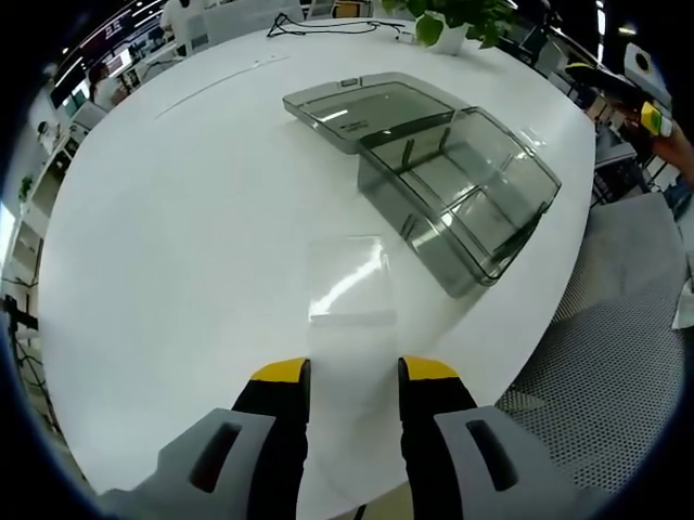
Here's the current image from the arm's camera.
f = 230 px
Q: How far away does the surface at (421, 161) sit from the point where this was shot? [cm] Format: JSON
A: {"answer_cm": 18.6}
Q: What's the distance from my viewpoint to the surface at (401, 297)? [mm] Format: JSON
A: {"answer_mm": 140}
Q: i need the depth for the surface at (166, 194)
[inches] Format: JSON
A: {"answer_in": 6.5}
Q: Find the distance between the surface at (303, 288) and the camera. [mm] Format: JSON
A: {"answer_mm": 139}
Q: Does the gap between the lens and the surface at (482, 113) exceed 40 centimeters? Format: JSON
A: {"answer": false}
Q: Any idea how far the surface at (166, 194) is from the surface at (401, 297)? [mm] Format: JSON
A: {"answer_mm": 233}
